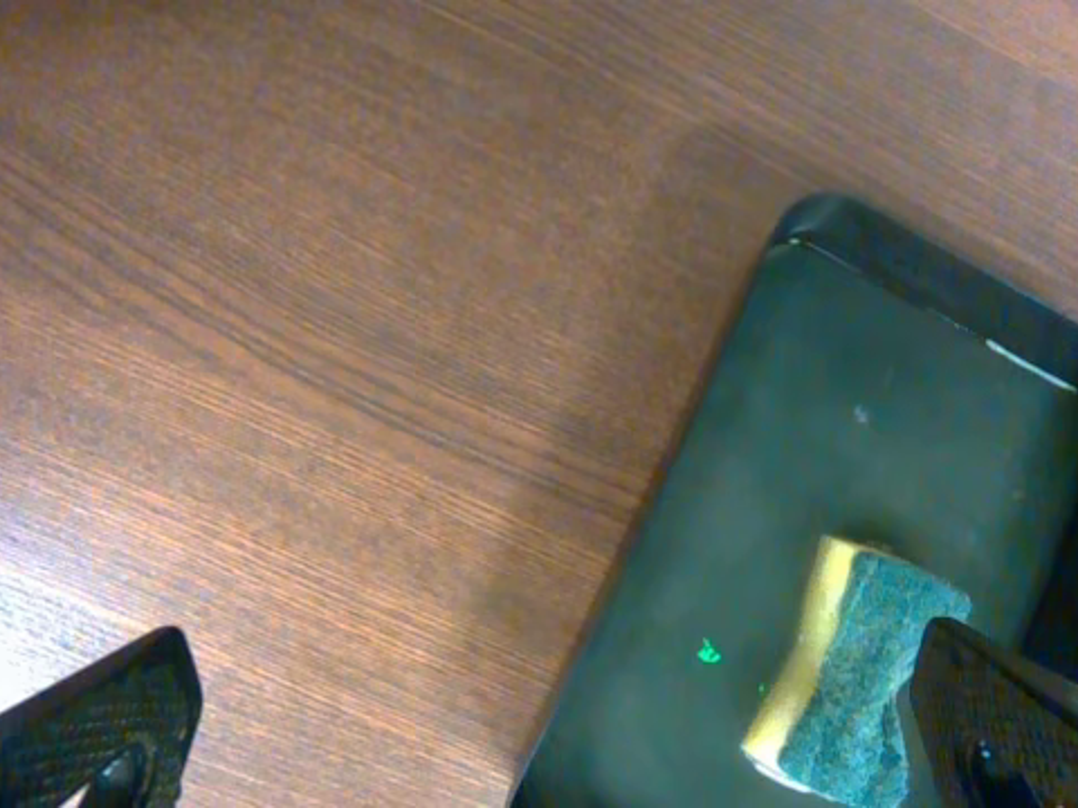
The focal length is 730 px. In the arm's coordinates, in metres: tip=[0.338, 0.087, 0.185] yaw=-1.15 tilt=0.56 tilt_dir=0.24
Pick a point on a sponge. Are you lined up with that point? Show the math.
Sponge: pixel (820, 741)
Going straight down, the gripper lands at: (503, 537)
Offset right in the image: about 0.115 m
Offset up in the image: about -0.072 m
Image right, in the arm's axes = (cos(yaw), sin(yaw)) = (cos(-1.15), sin(-1.15)) = (0.408, -0.913)
Image up, in the arm's axes = (-sin(yaw), cos(yaw)) = (0.913, 0.408)
Move = offset right * image right + offset up * image up = 0.115 * (0.408, -0.913) + (-0.072) * (0.913, 0.408) = (-0.019, -0.134) m
Goal = tip + move = (0.338, 0.087) + (-0.019, -0.134) = (0.319, -0.047) m
Length of the move = sqrt((-0.019)^2 + (-0.134)^2) = 0.135 m
Lined up (within 0.02 m)? 0.135 >= 0.02, so no
